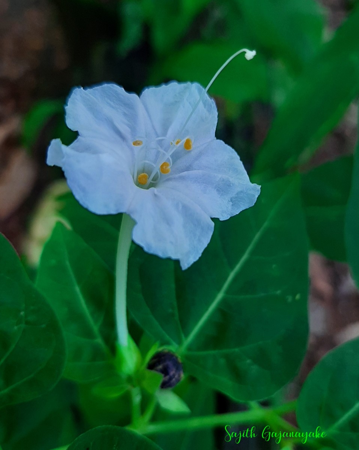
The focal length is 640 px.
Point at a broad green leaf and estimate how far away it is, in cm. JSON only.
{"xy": [234, 297], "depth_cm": 12.6}
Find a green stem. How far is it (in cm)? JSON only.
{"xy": [217, 420], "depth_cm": 12.9}
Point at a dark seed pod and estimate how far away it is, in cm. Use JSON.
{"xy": [166, 368], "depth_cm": 11.9}
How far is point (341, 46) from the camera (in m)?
0.17
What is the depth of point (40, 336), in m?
0.11
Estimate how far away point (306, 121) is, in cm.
16.1
